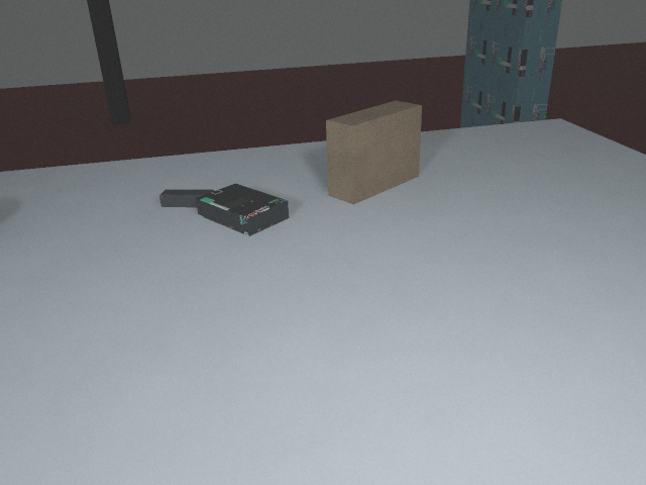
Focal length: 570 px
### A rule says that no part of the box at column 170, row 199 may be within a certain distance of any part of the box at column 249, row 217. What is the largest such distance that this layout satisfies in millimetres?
7

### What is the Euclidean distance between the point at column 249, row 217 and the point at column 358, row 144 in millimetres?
150

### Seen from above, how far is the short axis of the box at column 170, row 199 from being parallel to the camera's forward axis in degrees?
6

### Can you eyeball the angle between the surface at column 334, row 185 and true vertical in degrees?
0

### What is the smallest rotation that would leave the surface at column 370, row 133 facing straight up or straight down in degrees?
90

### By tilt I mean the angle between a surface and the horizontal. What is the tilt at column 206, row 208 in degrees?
89

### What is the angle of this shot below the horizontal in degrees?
27

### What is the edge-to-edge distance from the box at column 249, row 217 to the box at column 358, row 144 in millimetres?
76

